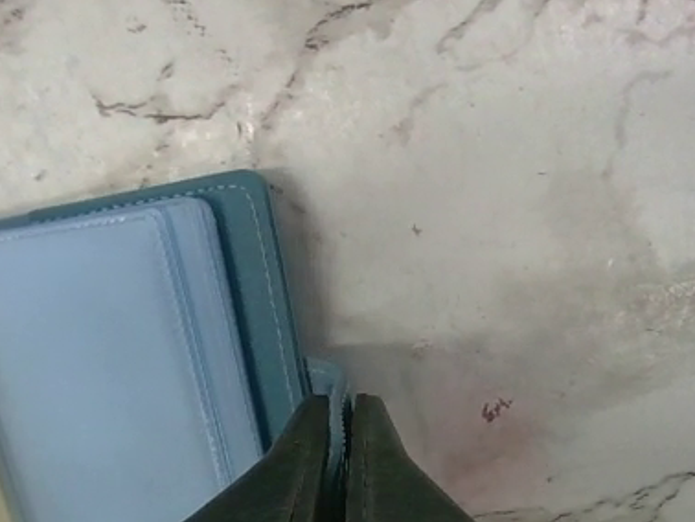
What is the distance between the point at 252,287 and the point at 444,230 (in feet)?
0.144

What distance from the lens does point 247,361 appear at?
6.46 inches

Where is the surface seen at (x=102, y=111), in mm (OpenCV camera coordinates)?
(-55, -33, 167)

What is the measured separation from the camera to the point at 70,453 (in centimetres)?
17.9

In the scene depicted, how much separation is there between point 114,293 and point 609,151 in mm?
114

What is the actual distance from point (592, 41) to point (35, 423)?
156 millimetres

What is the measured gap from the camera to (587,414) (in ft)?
0.517

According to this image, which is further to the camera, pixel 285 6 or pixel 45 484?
pixel 45 484

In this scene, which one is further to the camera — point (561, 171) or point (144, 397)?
point (144, 397)

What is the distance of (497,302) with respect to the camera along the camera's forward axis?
0.516 ft

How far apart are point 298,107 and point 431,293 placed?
4.9cm

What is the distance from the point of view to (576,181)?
5.91 inches

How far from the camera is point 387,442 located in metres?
0.113

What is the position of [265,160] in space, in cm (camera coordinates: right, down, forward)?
(-1.8, -2.2, 16.2)

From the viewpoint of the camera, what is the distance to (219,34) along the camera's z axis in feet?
0.522

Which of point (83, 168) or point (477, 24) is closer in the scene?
point (477, 24)

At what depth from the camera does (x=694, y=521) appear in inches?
6.17

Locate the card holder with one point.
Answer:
[78, 351]
